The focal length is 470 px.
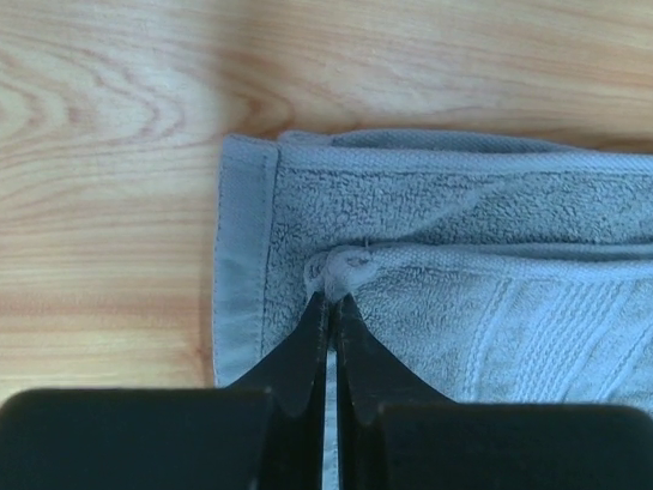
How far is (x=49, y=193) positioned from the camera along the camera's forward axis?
131mm

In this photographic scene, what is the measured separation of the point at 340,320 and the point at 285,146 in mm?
49

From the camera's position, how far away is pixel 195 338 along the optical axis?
0.169 m

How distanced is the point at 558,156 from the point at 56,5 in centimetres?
13.8

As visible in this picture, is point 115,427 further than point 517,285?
No

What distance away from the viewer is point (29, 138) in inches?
4.81

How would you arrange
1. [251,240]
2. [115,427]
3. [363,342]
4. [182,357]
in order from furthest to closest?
1. [182,357]
2. [251,240]
3. [363,342]
4. [115,427]

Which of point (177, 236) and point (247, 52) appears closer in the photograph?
point (247, 52)

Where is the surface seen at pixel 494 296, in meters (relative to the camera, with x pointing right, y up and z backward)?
(0.058, -0.018, -0.161)

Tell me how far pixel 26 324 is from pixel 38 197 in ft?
0.166

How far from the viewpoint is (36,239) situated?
139mm

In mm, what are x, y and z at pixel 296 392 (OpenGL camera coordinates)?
(-5, -24, -76)

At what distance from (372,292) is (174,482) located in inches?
5.02

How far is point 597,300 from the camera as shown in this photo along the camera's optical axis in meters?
0.166

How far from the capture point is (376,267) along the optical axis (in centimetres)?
15.0

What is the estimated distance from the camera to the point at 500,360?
0.589 feet

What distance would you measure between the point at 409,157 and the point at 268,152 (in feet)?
0.131

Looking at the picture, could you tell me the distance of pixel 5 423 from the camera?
33mm

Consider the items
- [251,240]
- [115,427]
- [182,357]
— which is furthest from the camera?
[182,357]

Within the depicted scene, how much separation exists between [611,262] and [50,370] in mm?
203

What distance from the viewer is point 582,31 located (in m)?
0.123

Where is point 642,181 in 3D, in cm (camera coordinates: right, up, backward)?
(10.1, 2.0, -14.6)
